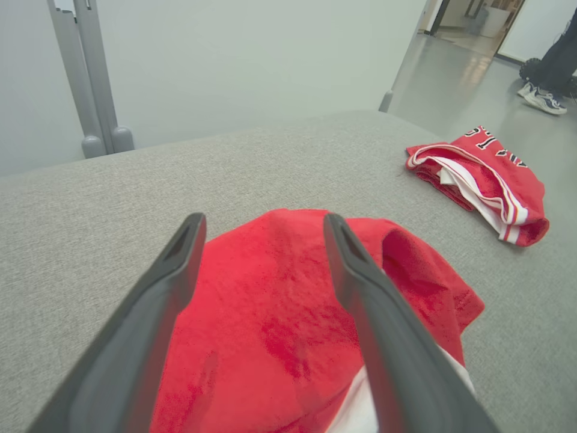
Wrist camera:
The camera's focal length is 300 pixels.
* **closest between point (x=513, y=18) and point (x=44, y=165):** point (x=44, y=165)
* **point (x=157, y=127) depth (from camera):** 65.8 centimetres
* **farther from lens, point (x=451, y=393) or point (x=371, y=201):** point (x=371, y=201)
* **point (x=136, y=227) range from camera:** 24.7 centimetres
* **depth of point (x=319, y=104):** 94.4 centimetres
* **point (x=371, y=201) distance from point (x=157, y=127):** 54.7 centimetres
